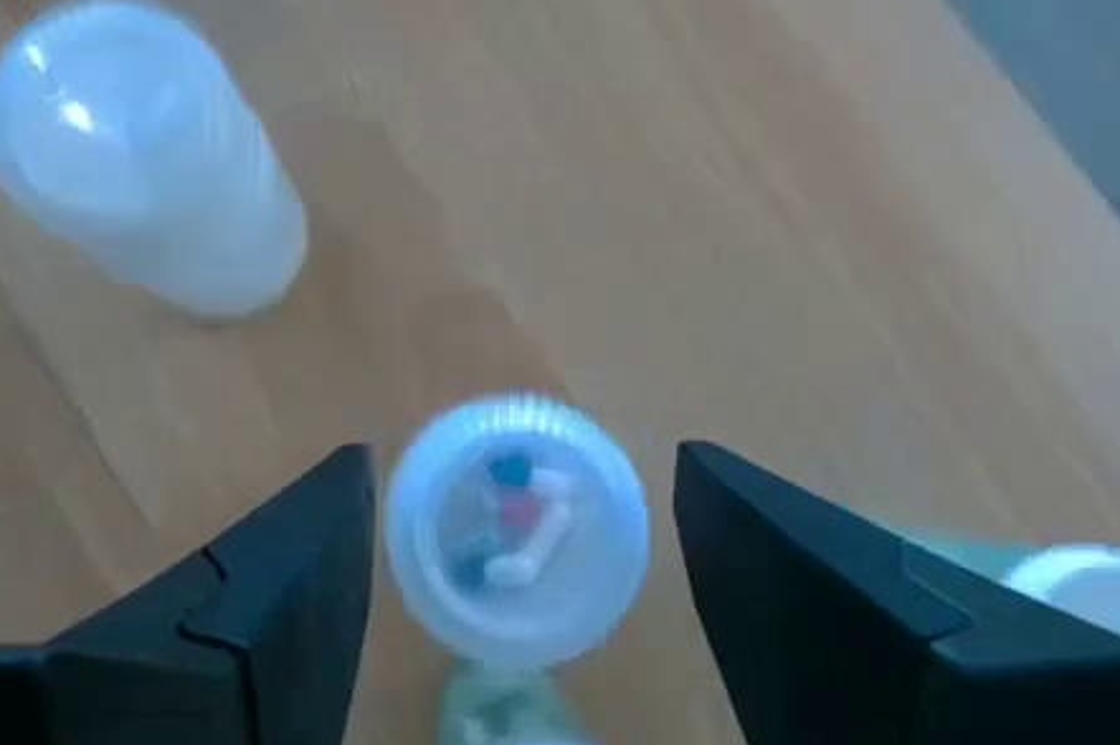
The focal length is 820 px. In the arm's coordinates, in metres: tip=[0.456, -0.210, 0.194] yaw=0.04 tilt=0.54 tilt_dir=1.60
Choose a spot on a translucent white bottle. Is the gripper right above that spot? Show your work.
Translucent white bottle: pixel (153, 158)
Where the gripper would land: (540, 475)
Offset right in the picture: about -0.049 m
Offset up in the picture: about 0.038 m
Picture right, in the arm's axes = (cos(yaw), sin(yaw)) = (cos(0.04), sin(0.04)) = (0.999, 0.040)
Picture up, in the arm's axes = (-sin(yaw), cos(yaw)) = (-0.040, 0.999)
Move = offset right * picture right + offset up * picture up = -0.049 * (0.999, 0.040) + 0.038 * (-0.040, 0.999) = (-0.050, 0.036) m
Target = tip + move = (0.456, -0.210) + (-0.050, 0.036) = (0.406, -0.174) m
Distance to move = sqrt((-0.050)^2 + 0.036^2) = 0.062 m
Lined up (within 0.02 m)? 0.062 >= 0.02, so no
